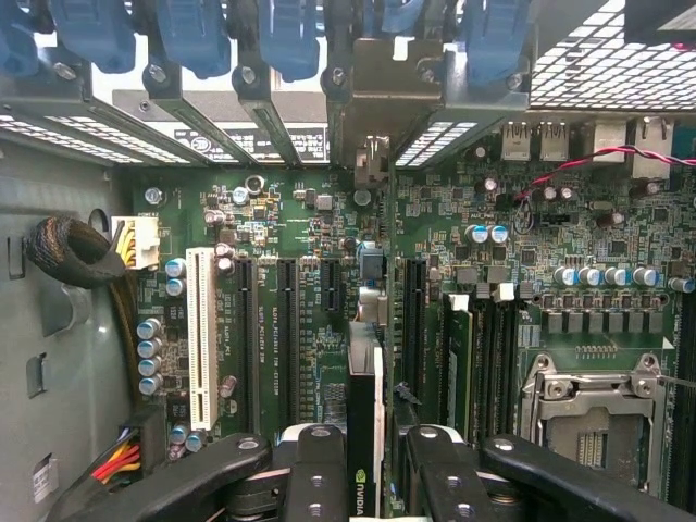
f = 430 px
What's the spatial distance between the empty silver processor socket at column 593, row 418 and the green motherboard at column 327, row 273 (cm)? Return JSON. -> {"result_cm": 15.5}
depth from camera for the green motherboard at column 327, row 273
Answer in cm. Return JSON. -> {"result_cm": 20.7}
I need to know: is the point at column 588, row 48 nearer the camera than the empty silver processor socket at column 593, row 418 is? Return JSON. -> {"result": true}
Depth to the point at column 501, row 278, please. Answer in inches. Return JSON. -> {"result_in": 8.2}
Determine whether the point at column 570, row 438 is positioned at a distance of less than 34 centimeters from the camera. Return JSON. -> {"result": true}
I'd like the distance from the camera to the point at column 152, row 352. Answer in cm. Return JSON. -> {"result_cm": 20.4}
